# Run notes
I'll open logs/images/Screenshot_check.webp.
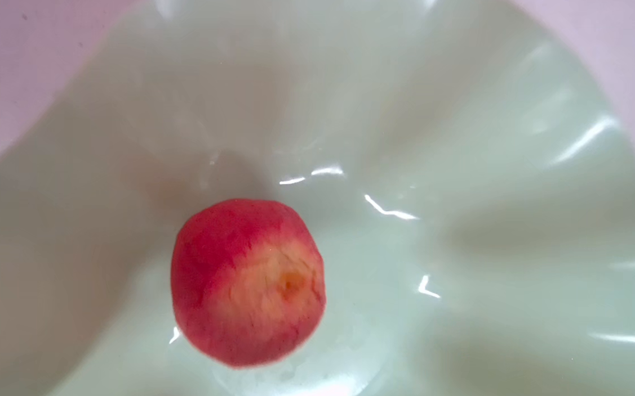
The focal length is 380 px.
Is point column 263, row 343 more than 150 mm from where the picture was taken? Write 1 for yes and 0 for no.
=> 0
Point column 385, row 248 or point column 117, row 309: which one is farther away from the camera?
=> point column 385, row 248
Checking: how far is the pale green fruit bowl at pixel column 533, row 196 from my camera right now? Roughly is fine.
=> ~148 mm
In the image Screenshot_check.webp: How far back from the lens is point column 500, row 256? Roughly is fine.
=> ~160 mm
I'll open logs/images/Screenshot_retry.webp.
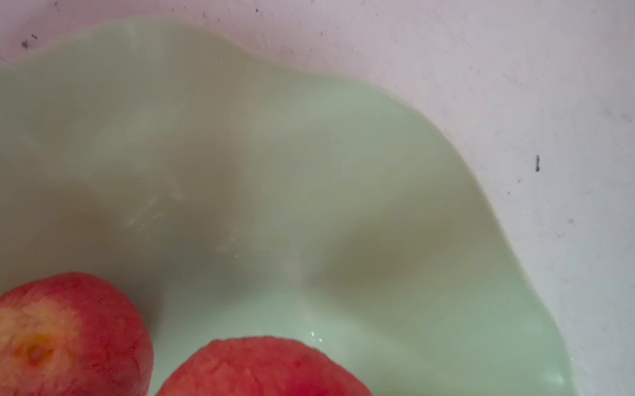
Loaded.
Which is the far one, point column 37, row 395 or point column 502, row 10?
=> point column 502, row 10
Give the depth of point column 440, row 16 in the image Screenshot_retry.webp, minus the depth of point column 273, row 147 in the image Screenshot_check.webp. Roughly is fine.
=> 35 mm
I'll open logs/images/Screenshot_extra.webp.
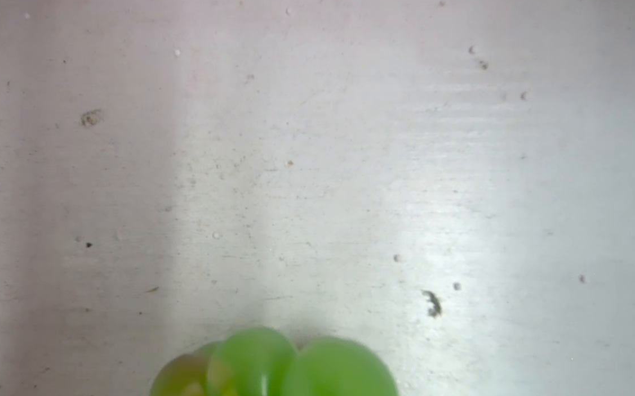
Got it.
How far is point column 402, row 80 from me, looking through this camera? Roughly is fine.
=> ~127 mm
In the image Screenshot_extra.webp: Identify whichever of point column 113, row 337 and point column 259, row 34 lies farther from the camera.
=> point column 259, row 34
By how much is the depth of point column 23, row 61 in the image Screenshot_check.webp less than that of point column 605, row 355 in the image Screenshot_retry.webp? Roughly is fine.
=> 39 mm
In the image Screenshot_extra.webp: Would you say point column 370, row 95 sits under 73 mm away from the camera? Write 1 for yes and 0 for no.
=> 0
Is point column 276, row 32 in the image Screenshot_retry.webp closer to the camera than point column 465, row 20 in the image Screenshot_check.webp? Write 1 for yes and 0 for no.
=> 0
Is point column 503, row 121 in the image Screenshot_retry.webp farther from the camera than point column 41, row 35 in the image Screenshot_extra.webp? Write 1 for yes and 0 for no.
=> 1
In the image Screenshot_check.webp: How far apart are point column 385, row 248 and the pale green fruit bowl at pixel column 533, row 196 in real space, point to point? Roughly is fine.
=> ~55 mm
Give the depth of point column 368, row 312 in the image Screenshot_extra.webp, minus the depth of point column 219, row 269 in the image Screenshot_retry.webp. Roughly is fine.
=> -24 mm
